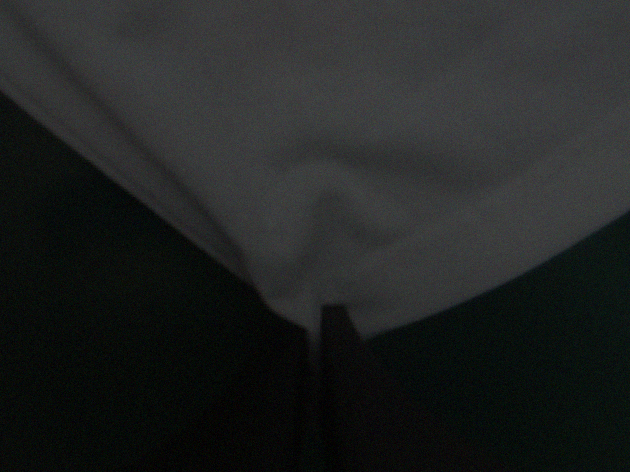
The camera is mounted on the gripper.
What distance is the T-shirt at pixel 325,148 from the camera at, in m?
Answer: 0.119 meters.
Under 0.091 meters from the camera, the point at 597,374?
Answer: No.
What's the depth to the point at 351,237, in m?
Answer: 0.121 meters.
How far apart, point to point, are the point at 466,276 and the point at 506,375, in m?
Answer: 0.032 meters.
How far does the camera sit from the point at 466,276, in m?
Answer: 0.120 meters.
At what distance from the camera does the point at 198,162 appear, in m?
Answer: 0.115 meters.
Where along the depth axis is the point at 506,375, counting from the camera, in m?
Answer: 0.130 meters.
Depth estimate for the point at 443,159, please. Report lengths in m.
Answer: 0.119 meters.
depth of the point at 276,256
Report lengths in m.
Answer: 0.117 meters.
